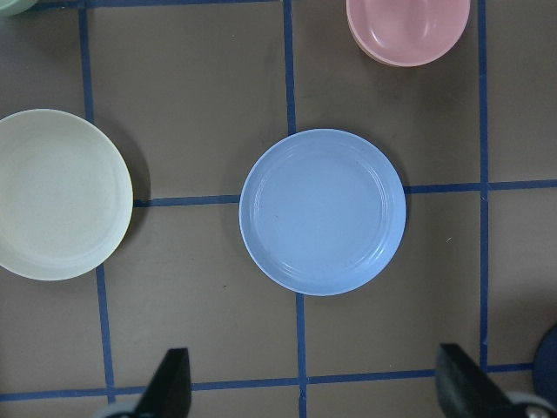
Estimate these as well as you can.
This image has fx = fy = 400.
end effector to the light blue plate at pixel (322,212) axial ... 346 mm
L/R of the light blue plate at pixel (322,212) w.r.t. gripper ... Right
